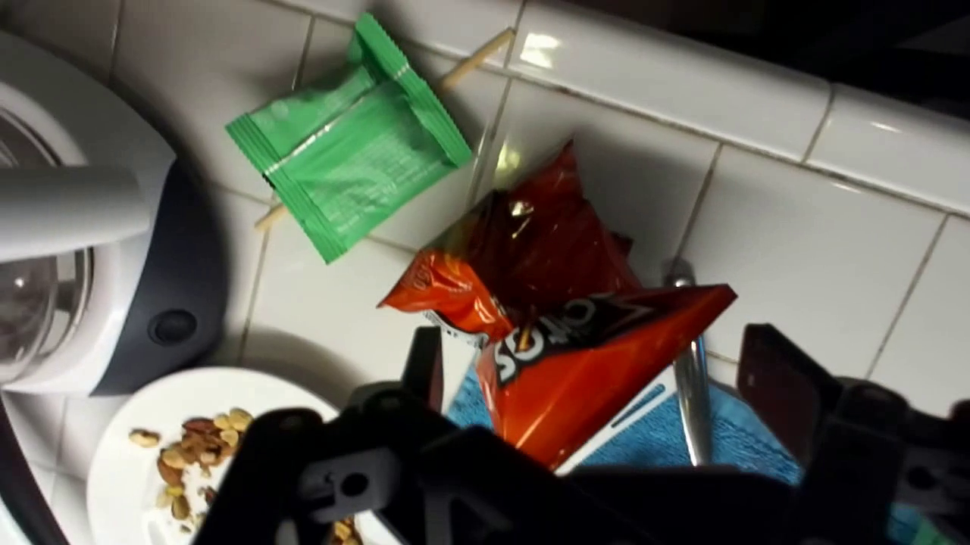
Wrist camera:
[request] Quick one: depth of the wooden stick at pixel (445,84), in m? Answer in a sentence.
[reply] Along the camera's viewing axis, the wooden stick at pixel (445,84) is 0.289 metres out.
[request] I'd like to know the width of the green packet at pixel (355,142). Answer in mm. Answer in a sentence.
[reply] The green packet at pixel (355,142) has a width of 100 millimetres.
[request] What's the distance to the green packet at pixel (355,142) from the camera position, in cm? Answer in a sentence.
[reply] The distance between the lens and the green packet at pixel (355,142) is 28.4 centimetres.
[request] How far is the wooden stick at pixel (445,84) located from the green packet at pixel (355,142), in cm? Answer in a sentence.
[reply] Measured point to point, the wooden stick at pixel (445,84) and the green packet at pixel (355,142) are 5.6 centimetres apart.
